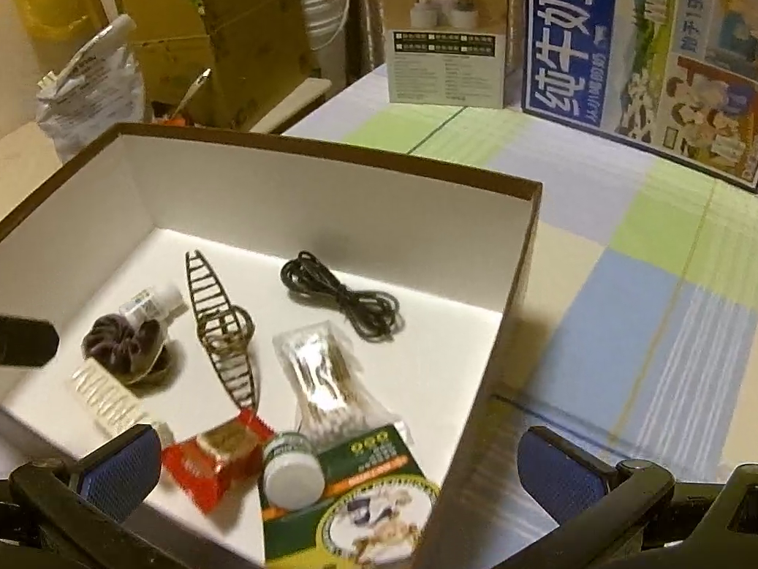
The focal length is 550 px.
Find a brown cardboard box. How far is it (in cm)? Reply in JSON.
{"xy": [250, 35], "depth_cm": 117.8}
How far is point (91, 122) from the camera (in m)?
1.06
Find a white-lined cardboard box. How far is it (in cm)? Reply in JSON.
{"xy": [433, 233], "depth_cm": 36.1}
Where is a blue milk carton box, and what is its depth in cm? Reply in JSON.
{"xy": [664, 42], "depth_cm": 41.0}
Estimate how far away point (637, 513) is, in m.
0.07
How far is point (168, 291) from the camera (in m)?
0.41
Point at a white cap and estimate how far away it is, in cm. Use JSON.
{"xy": [294, 477], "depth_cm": 27.4}
